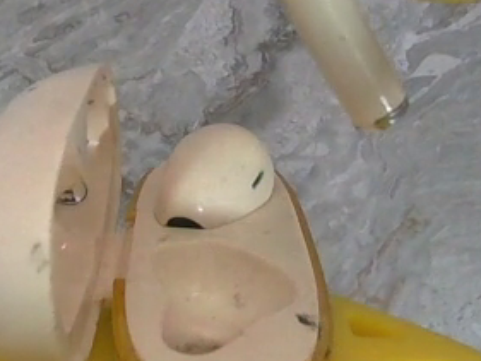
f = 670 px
- Down or up in the picture: which way must the smooth cream charging case @ (219, 307) go to end up at the earbud?
- Up.
- With an aperture of 1 inch, is the gripper too narrow for the earbud? (yes/no)
- No.
